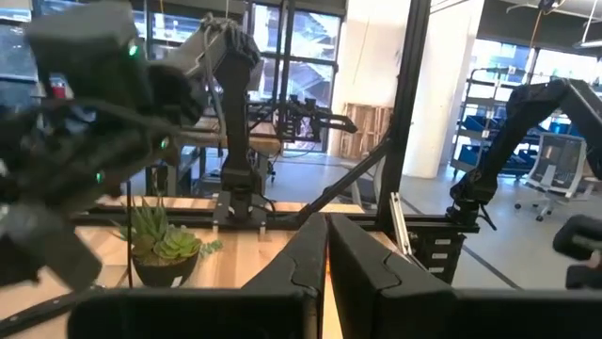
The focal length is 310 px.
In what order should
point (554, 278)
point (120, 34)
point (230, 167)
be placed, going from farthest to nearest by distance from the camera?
1. point (554, 278)
2. point (230, 167)
3. point (120, 34)

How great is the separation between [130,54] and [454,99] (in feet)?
14.39

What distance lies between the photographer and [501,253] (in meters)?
2.51

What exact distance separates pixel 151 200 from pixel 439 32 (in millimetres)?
3917

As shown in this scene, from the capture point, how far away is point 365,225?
77.5 cm

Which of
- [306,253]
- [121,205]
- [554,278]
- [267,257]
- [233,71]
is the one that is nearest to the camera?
[306,253]

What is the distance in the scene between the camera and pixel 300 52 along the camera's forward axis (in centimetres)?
391.0

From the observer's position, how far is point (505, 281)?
6.937ft

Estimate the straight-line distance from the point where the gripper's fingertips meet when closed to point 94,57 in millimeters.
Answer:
199

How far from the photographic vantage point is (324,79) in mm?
3988

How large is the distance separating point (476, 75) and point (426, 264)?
401.1 cm

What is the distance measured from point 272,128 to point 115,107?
78.95 inches

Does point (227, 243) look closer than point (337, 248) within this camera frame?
No

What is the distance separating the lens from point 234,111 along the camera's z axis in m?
0.59

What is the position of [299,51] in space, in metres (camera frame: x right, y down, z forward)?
(-0.042, -1.555, 3.907)

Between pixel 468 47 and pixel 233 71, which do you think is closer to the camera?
pixel 233 71

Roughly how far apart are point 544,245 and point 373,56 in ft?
9.02

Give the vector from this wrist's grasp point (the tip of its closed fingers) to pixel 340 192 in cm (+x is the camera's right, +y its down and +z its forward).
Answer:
(8.1, 2.9, 62.5)

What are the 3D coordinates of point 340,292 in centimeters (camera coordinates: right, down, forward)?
(1.0, 3.3, 8.5)

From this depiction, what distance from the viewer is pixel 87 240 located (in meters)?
0.60

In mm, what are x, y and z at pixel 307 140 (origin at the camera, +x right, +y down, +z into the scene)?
(29, -221, 2132)

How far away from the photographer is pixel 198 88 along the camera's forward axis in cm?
31.9

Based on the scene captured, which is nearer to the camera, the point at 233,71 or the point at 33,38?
the point at 33,38

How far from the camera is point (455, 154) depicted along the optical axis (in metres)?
4.20

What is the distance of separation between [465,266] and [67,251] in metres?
2.56

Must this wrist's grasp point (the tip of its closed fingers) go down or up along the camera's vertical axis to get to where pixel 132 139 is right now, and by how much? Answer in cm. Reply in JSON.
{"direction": "up", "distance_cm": 4.5}

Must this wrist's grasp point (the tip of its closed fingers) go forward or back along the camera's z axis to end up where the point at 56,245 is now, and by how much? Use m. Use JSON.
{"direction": "forward", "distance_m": 0.062}
